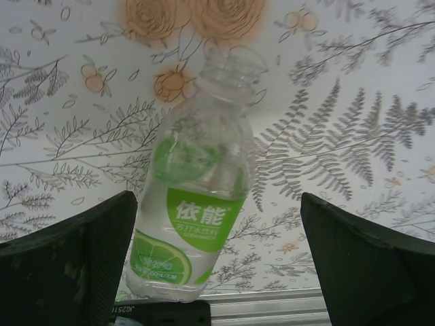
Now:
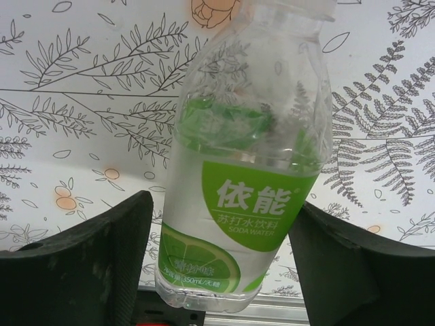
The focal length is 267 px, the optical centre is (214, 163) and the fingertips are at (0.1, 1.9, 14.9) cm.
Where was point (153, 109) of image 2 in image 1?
[140, 159]
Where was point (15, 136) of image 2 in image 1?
[42, 193]
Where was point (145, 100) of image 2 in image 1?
[133, 155]
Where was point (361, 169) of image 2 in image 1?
[305, 178]
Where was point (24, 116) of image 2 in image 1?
[47, 178]
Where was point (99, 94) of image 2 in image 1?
[100, 155]
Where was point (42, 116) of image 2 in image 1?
[61, 176]
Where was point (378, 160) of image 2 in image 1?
[315, 170]
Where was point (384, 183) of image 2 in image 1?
[326, 186]
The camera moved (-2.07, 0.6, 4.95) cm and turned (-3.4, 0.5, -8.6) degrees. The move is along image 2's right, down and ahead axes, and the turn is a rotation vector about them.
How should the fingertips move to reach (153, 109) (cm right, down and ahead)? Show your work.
Same point in image 1: (140, 159)
Lens distortion: small
With the camera's turn undone = (140, 159) rotated by (3.4, -0.5, 8.6) degrees = (140, 132)
Parallax in y = 132 - 109 = 23 px
Pixels from centre = 132 - 163 = -31 px
Depth = (focal length * move down - pixels from centre * move ahead) / parallax = (267 * 0.6 - (-31) * 4.95) / 23 = (160.2 - (-153.45)) / 23 = 313.65 / 23 = 13.6 cm
Right of the camera = (x - centre x) * depth / focal length = (153 - 214) * 13.6 / 267 = -3.1 cm
Down from the camera = (y - centre y) * depth / focal length = (109 - 163) * 13.6 / 267 = -2.8 cm
From the fingertips = (right, down, depth) - fingertips = (-3.1, -2.8, 13.6) - (0.1, 1.9, 14.9) = (-3.2, -4.7, -1.3) cm
Between the fingers? no
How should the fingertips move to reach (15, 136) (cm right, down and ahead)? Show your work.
Same point in image 1: (42, 193)
Lens distortion: small
With the camera's turn undone = (42, 193) rotated by (3.4, -0.5, 8.6) degrees = (38, 151)
Parallax in x = 38 - 15 = 23 px
Pixels from centre = 38 - 214 = -176 px
Depth = (focal length * move right - pixels from centre * move ahead) / parallax = (267 * (-2.07) - (-176) * 4.95) / 23 = (-552.69 - (-871.2)) / 23 = 318.51 / 23 = 13.8 cm
Right of the camera: about -10.5 cm
Down from the camera: about -1.4 cm
From the fingertips = (right, down, depth) - fingertips = (-10.5, -1.4, 13.8) - (0.1, 1.9, 14.9) = (-10.6, -3.3, -1.1) cm
Between the fingers? no
